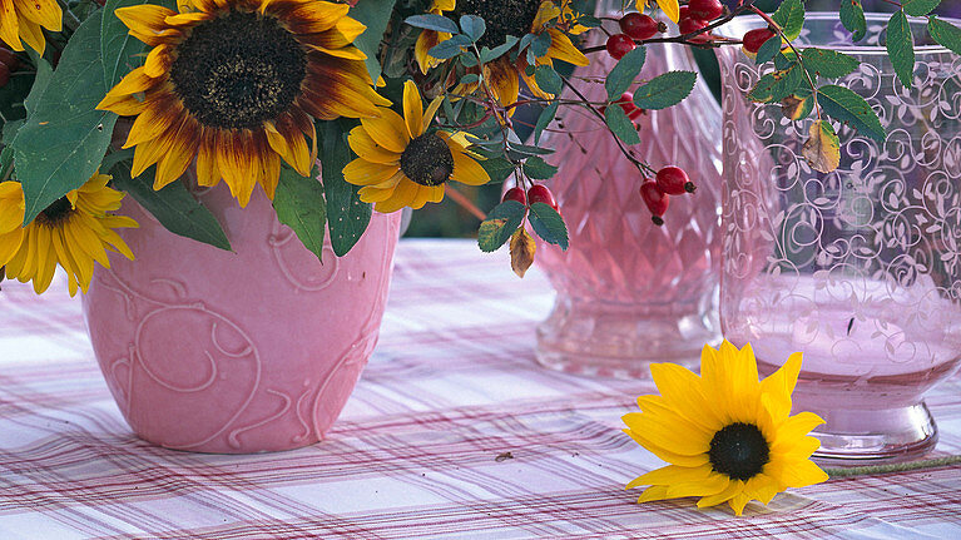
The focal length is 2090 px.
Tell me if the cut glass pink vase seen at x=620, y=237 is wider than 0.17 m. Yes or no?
no

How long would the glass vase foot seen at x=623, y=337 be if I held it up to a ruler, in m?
~0.097 m

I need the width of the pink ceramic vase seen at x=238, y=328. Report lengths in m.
~0.136 m

